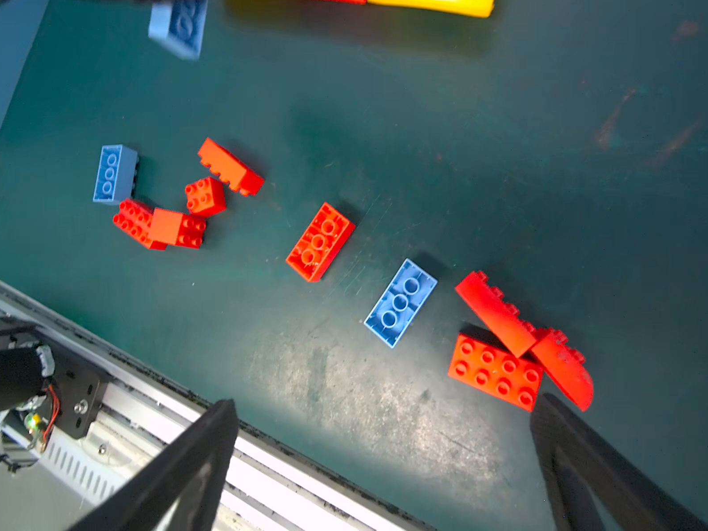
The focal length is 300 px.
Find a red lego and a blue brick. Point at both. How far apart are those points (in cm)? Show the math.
Red lego: at (328, 232), depth ≈ 28.4 cm
Blue brick: at (387, 321), depth ≈ 26.3 cm
Gap in the image plane ≈ 9.2 cm
Depth gap = 28.4 - 26.3 = 2.1 cm
Distance = √(gap in the image plane² + depth gap²) = √(9.2² + 2.1²) = 9.4 cm
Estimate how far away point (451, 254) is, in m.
0.270
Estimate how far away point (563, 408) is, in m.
0.083
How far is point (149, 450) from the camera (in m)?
0.309
